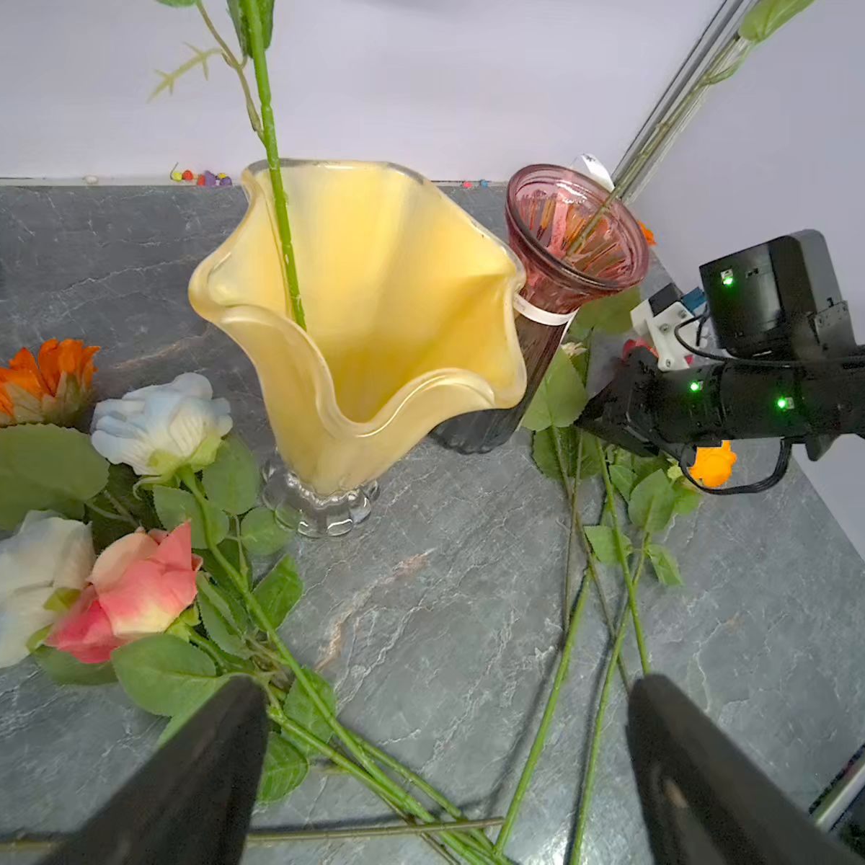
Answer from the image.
Side offset from my fingertips to the yellow vase (cm)?
left: 1.5 cm
How far up or down in the gripper frame must the TCP shift to be aligned with the yellow vase (cm)?
up: 2.6 cm
Which way, and how far, should the hand shift sideways to be centered on the pink rose (cm)?
left: 16.4 cm
What advance is still needed to bring the fingertips level with the pink rose (cm)?
14.2 cm
How much does the wrist need to advance for the fingertips to be even with the yellow vase (cm)?
21.0 cm
